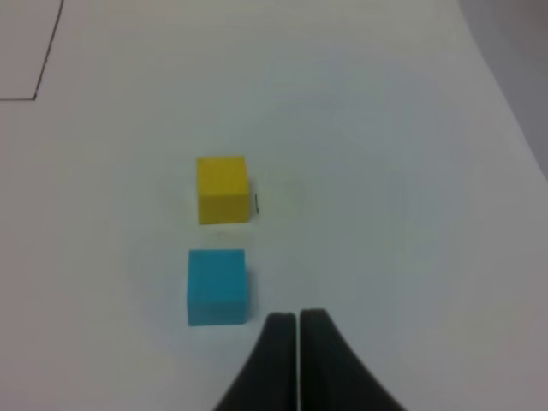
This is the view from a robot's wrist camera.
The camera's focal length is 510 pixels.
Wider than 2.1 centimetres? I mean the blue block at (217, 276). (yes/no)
Yes

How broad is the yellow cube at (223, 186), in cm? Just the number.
3.8

